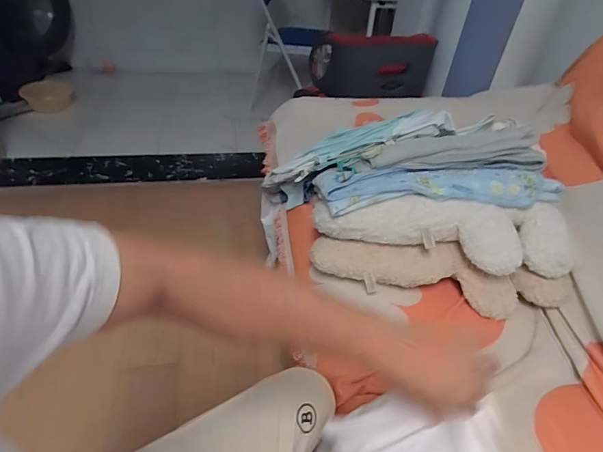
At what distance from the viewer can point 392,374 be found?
1.146 feet

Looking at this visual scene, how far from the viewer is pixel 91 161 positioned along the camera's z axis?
6.648 feet

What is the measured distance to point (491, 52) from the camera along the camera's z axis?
1157mm

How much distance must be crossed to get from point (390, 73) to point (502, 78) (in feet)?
1.230

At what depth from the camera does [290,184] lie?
102.0 centimetres

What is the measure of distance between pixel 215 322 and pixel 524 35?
4.301 ft

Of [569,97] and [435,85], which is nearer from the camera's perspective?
[569,97]

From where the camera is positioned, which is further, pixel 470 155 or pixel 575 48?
pixel 575 48

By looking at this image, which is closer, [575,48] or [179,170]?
[575,48]

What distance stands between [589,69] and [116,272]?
1146 mm

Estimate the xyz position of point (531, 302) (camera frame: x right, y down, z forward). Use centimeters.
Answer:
(46.8, 15.5, 78.7)

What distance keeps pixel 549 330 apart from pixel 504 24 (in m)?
0.856

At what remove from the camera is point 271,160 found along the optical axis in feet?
3.727

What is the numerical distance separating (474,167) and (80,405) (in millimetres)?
1188

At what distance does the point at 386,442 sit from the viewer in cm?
45.6

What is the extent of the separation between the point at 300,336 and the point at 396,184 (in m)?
0.484

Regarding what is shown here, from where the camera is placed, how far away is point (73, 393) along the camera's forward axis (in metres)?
1.075

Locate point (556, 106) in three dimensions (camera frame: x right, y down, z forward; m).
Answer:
(0.672, -0.314, 1.018)

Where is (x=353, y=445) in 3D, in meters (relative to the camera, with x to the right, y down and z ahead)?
(0.064, 0.274, 0.482)

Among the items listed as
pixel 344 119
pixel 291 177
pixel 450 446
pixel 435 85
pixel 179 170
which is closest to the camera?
pixel 450 446

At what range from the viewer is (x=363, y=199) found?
75.7 cm

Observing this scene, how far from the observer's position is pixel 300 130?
3.438 feet

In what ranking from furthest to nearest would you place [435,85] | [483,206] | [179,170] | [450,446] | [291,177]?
[179,170] → [435,85] → [291,177] → [483,206] → [450,446]
